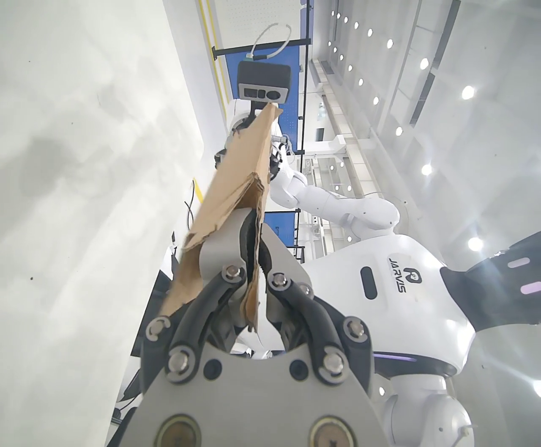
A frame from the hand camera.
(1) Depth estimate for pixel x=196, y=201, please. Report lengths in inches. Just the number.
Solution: 76.5
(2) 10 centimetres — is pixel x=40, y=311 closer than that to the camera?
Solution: nope
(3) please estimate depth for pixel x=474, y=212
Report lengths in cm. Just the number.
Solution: 307.7
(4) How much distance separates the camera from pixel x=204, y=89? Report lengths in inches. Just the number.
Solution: 88.9
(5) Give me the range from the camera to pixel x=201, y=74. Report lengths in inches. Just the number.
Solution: 85.9
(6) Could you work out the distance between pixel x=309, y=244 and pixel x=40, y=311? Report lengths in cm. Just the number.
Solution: 560.0
